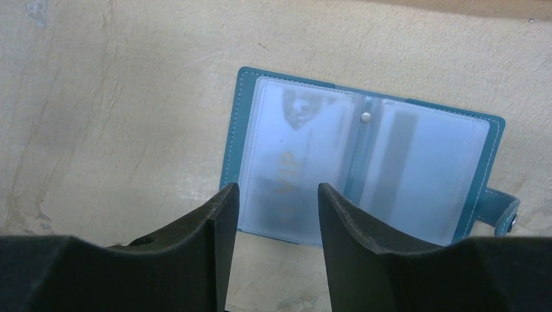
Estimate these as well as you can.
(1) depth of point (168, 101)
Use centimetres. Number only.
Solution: 18.2
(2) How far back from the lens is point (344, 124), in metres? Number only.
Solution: 0.167
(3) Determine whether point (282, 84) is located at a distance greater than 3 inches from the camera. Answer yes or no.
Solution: Yes
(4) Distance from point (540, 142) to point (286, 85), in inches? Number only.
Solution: 6.0
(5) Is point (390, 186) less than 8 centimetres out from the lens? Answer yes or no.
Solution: No
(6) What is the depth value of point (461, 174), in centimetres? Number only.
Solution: 16.6
